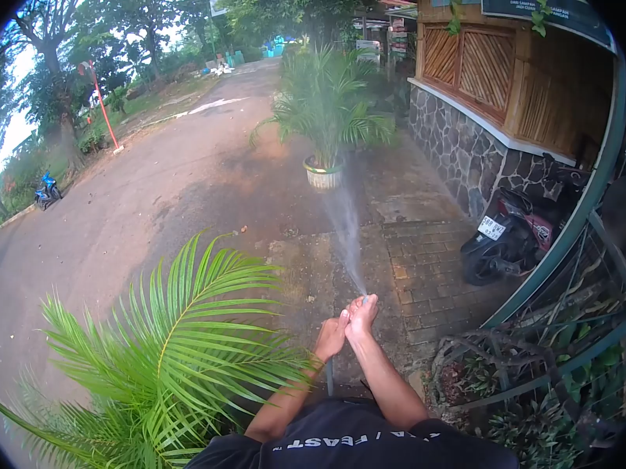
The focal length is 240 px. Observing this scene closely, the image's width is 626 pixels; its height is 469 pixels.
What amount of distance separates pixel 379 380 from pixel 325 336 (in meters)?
0.175

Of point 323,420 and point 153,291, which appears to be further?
point 153,291

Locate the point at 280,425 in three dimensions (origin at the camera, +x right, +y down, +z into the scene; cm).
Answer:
(-6.5, 39.2, 37.5)

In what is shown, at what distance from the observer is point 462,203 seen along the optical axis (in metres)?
2.238

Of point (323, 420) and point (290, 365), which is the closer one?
point (323, 420)

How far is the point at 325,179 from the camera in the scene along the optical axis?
2585 mm

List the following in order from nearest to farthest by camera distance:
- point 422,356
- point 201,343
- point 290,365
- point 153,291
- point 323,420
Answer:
point 323,420
point 201,343
point 153,291
point 290,365
point 422,356

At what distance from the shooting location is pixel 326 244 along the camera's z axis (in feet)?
7.112

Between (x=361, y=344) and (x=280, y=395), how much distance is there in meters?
0.211

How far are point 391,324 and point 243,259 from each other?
1.312 metres

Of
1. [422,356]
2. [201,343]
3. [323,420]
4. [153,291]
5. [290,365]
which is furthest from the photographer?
[422,356]

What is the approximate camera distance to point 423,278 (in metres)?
1.655

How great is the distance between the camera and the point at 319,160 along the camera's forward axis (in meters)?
2.604

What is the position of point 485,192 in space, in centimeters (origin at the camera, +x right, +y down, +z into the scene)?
(163.4, -40.9, 182.4)

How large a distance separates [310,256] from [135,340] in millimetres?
1802

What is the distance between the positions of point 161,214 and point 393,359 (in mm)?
3086

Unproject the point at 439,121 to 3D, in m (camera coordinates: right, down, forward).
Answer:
(1.647, -1.476, 2.548)

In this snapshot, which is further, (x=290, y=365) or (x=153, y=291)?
(x=290, y=365)

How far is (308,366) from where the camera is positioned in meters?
0.494

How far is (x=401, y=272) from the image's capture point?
1734 mm

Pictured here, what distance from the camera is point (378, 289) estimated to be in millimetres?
1694

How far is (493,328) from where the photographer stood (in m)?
0.765

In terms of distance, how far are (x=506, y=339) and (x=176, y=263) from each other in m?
1.182
